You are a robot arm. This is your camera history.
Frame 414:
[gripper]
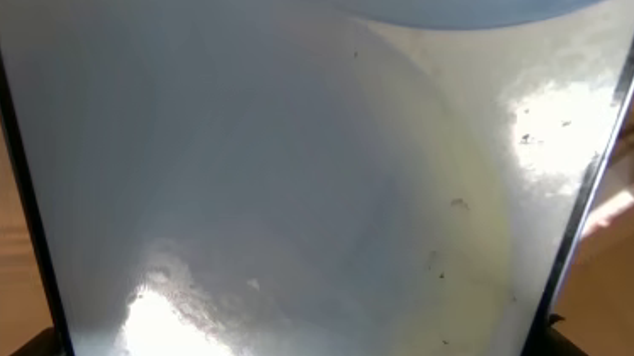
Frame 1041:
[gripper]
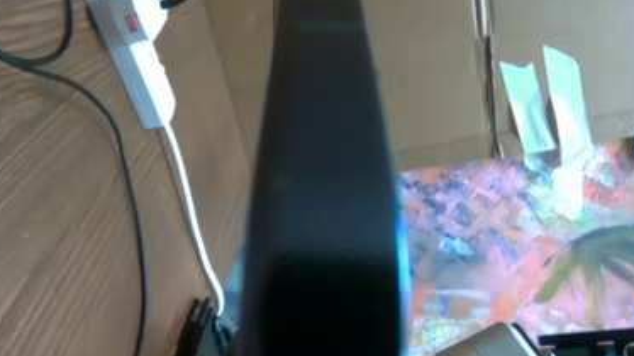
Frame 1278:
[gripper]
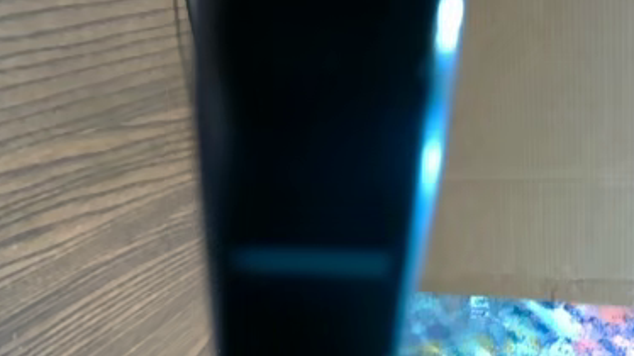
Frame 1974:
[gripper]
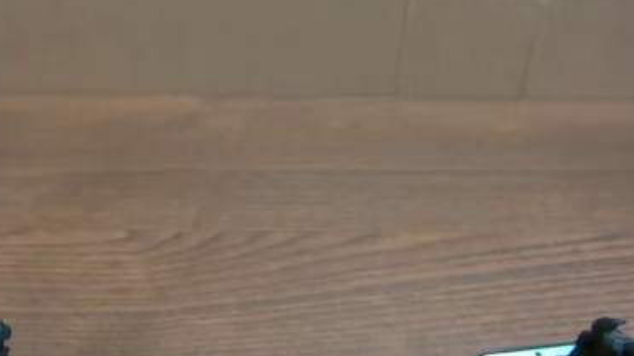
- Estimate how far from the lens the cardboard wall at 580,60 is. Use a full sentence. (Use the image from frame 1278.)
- From the lens, the cardboard wall at 580,60 is about 86.7 cm away.
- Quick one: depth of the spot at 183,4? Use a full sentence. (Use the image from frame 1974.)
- Judging by eye, the spot at 183,4 is 56.9 cm from the camera.
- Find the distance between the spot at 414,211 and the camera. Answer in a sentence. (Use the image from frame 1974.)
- The distance between the camera and the spot at 414,211 comes out to 44.2 cm.
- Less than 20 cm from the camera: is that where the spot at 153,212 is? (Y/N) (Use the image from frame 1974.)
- N
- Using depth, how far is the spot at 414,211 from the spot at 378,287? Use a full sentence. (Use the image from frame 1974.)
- The real-world distance between the spot at 414,211 and the spot at 378,287 is approximately 9.5 cm.
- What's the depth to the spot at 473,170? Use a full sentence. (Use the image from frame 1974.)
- The estimated depth of the spot at 473,170 from the camera is 50.3 cm.
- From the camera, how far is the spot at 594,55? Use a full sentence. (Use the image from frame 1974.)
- The range from the camera to the spot at 594,55 is 63.7 cm.
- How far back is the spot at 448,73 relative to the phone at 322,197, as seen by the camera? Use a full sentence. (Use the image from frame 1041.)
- From the viewpoint, the spot at 448,73 is farther than the phone at 322,197 by approximately 87.0 cm.
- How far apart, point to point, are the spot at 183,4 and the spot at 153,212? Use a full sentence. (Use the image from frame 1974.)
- The actual distance between the spot at 183,4 and the spot at 153,212 is close to 25.8 cm.
